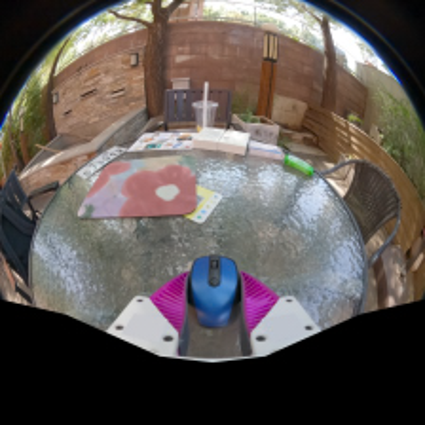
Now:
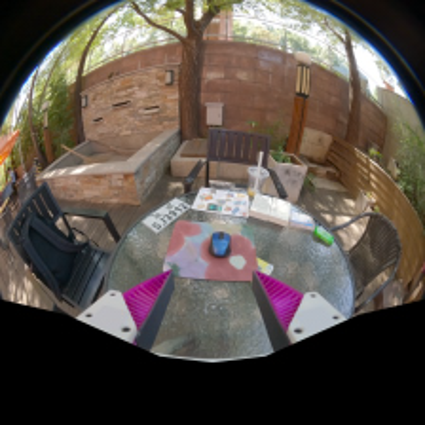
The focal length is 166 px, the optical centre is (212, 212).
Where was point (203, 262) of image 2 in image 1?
[122, 198]
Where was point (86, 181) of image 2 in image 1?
[55, 170]
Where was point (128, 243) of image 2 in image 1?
[59, 196]
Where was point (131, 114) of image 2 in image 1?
[99, 101]
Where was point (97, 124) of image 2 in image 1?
[67, 117]
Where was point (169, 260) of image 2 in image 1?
[87, 202]
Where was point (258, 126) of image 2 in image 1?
hidden
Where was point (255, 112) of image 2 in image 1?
[223, 84]
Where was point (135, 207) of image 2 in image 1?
hidden
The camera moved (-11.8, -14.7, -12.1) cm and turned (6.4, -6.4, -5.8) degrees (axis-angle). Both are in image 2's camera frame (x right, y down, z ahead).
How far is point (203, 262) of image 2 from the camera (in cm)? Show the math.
Same point in image 1: (122, 198)
Lens distortion: too large to triangulate
Depth by eye ≈ 43.7 cm
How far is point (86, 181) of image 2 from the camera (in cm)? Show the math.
Same point in image 1: (55, 170)
Lens distortion: too large to triangulate
Depth by eye ≈ 160.0 cm
